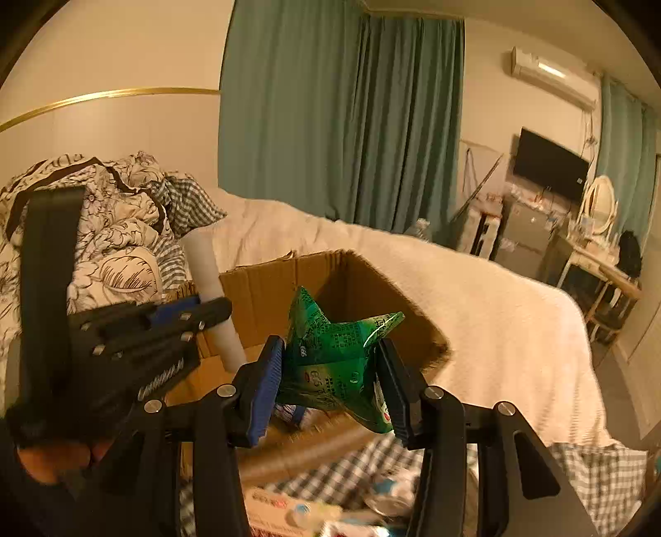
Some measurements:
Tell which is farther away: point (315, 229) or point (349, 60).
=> Point (349, 60).
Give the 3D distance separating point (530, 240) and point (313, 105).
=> 185 cm.
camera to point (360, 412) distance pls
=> 10 cm.
